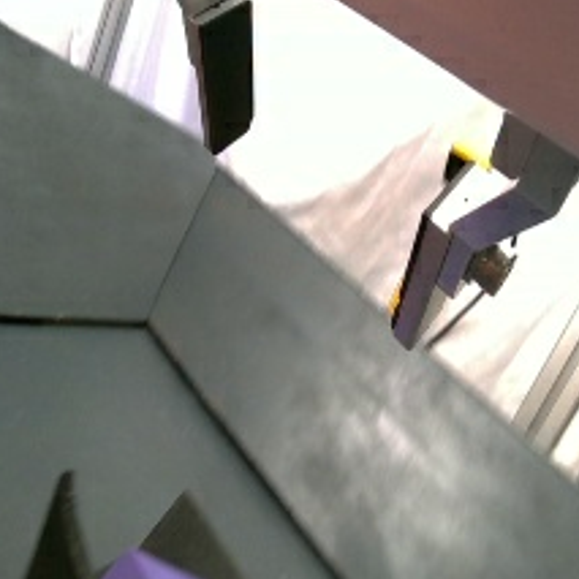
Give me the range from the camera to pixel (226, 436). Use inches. 16.8 in
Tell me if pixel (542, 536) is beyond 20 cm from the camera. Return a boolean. True
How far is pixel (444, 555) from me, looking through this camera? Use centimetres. 36.0 cm
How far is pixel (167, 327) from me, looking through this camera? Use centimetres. 48.4 cm
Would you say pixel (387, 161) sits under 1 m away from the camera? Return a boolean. True
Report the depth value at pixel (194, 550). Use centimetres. 26.4 cm
